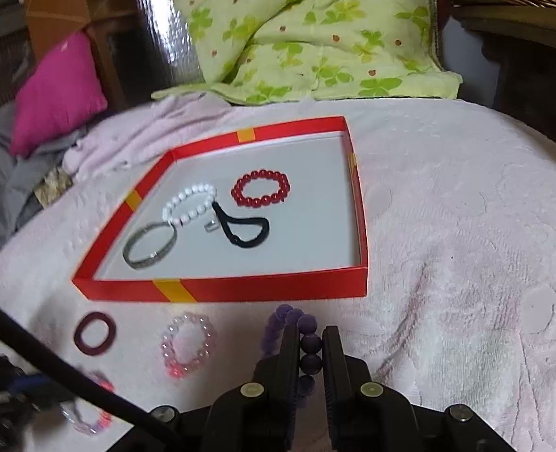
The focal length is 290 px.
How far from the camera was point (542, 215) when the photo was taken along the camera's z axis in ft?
0.672

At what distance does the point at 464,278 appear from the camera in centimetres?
17.8

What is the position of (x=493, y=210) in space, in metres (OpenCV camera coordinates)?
(0.206, -0.021, 0.224)

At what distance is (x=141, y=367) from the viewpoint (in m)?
0.175

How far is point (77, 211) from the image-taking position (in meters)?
0.432

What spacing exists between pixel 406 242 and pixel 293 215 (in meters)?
0.102

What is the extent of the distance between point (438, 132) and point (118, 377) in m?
0.480

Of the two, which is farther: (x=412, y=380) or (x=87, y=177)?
(x=87, y=177)

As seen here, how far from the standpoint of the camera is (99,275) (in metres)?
0.259

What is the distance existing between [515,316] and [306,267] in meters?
0.159

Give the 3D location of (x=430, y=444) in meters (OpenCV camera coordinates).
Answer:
(0.040, 0.059, 0.054)

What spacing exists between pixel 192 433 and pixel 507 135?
52.5 centimetres

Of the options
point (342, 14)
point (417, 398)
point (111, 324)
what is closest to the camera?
point (417, 398)

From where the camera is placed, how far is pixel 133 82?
2.992ft

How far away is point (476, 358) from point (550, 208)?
0.218m

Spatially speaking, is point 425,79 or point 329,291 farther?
point 425,79

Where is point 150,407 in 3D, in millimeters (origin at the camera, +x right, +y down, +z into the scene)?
(-88, 115, 150)

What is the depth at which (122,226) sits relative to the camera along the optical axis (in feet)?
1.016

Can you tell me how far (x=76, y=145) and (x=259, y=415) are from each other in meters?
0.864

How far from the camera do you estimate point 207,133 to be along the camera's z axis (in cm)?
56.2

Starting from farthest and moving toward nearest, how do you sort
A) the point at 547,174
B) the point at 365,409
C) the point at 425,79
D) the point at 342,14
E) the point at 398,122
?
the point at 342,14 > the point at 425,79 > the point at 398,122 > the point at 547,174 > the point at 365,409

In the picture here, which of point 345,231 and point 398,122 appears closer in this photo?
point 345,231

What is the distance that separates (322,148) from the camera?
352 mm
